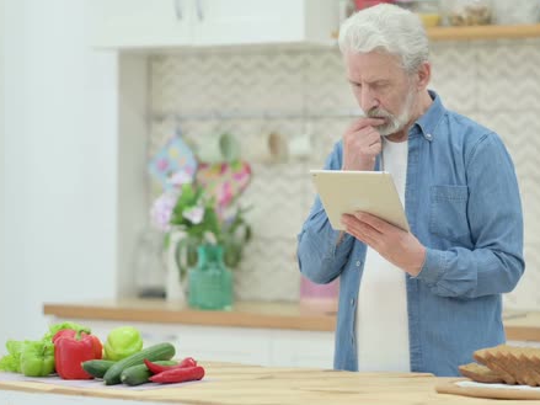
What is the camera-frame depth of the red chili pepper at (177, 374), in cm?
237.1
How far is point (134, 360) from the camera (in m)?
2.396
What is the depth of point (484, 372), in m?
2.279
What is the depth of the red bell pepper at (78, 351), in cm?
244.7
